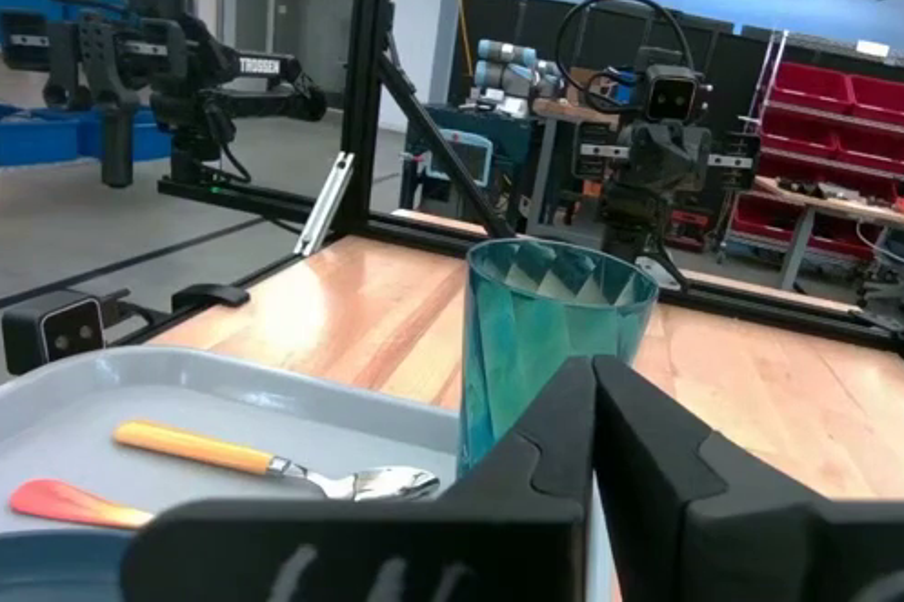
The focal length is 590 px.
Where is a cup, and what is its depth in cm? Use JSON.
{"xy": [537, 326], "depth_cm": 23.4}
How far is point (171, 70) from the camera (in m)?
0.545
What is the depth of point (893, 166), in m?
3.497
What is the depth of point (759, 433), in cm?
47.3
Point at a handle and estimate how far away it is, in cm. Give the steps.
Pixel: (146, 435)
Edges: (116, 428), (267, 463)
Size in the image = sqrt((267 - 116)^2 + (463 - 428)^2) = 155 px
Physical size: about 9.0 cm
Depth = focal length * physical size / size in the image = 590 * 9.0 / 155 = 34.3 cm
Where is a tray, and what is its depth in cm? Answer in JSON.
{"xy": [28, 431], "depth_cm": 32.7}
